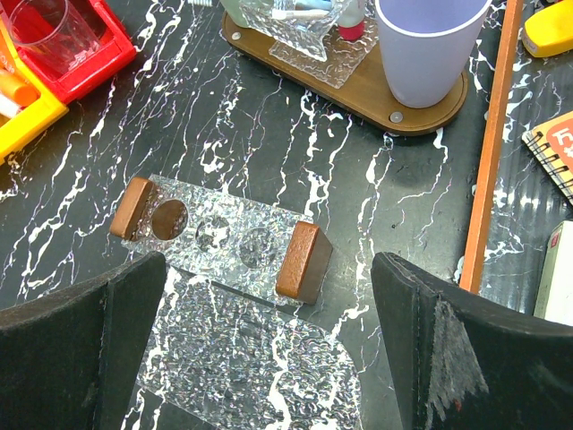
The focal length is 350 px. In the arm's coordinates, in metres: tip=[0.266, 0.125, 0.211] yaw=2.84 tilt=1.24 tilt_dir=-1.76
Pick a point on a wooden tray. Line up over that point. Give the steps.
Wooden tray: pixel (364, 96)
Going straight down, the gripper lands at: (336, 303)
Gap right in the image ≈ 0.044 m
Gap up in the image ≈ 0.198 m
Image right, in the arm's axes = (cos(yaw), sin(yaw)) = (cos(2.84), sin(2.84)) = (-0.955, 0.297)
Image up, in the arm's axes = (-sin(yaw), cos(yaw)) = (-0.297, -0.955)
Move = gap right × image right + gap up × image up = 0.044 × (-0.955, 0.297) + 0.198 × (-0.297, -0.955) = (-0.101, -0.176) m
New position = tip + move = (0.266, 0.125) + (-0.101, -0.176) = (0.165, -0.051) m
Distance to move = √((-0.101)² + (-0.176)²) = 0.203 m
Lined up to begin with (within 0.02 m)? 0.203 ≥ 0.02, so no
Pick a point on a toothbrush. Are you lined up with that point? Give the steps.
Toothbrush: pixel (315, 13)
Going straight down, the gripper lands at: (336, 303)
Gap right in the image ≈ 0.012 m, after correcting for the viewing angle (in raw pixels, the point is left of the landing spot)
Gap up in the image ≈ 0.227 m
Image right, in the arm's axes = (cos(yaw), sin(yaw)) = (cos(2.84), sin(2.84)) = (-0.955, 0.297)
Image up, in the arm's axes = (-sin(yaw), cos(yaw)) = (-0.297, -0.955)
Move = gap right × image right + gap up × image up = 0.012 × (-0.955, 0.297) + 0.227 × (-0.297, -0.955) = (-0.079, -0.213) m
New position = tip + move = (0.266, 0.125) + (-0.079, -0.213) = (0.187, -0.088) m
Distance to move = √((-0.079)² + (-0.213)²) = 0.227 m
Lined up (within 0.02 m)? 0.227 ≥ 0.02, so no
